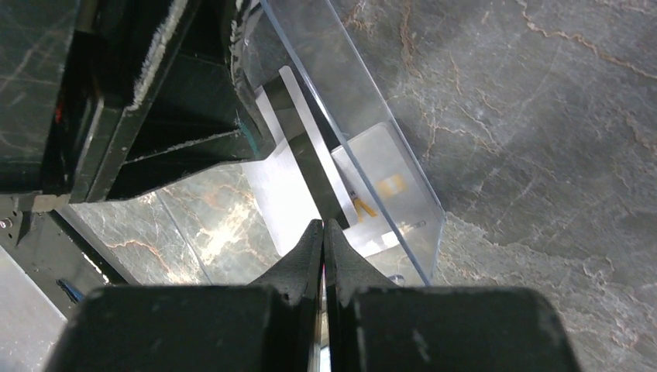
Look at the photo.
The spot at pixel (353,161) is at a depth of 15.0 cm.
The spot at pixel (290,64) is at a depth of 16.9 cm.
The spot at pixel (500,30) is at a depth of 12.9 cm.
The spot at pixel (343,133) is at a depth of 15.0 cm.
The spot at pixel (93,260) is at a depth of 31.7 cm.
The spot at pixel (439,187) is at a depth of 15.9 cm.
